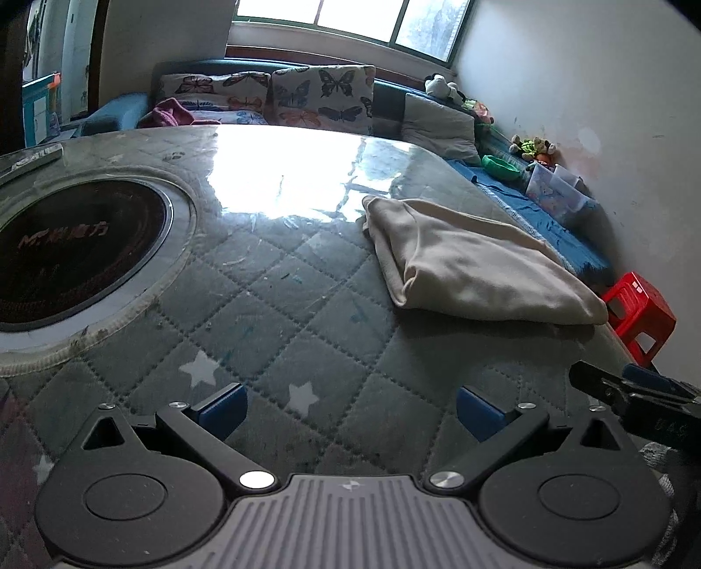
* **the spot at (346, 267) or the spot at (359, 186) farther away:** the spot at (359, 186)
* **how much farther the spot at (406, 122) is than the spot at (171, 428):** 179.9 centimetres
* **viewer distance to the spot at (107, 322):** 16.8 centimetres
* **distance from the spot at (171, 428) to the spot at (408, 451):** 13.0 centimetres
